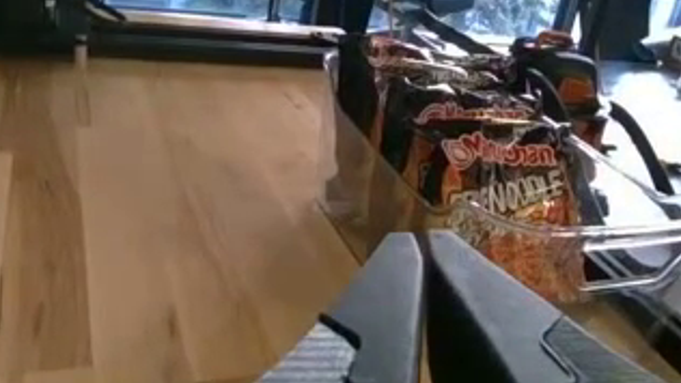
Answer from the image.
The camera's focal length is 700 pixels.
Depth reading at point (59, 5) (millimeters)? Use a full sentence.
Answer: From the viewpoint of this photo, point (59, 5) is 688 mm away.
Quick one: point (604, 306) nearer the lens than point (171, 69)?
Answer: yes
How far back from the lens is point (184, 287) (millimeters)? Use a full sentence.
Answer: Point (184, 287) is at a depth of 408 mm.
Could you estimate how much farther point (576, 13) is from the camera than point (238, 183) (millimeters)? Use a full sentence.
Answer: The additional distance from the camera to point (576, 13), beyond point (238, 183), is 3230 mm.
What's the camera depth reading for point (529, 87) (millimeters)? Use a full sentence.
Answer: Point (529, 87) sits 523 mm from the camera.
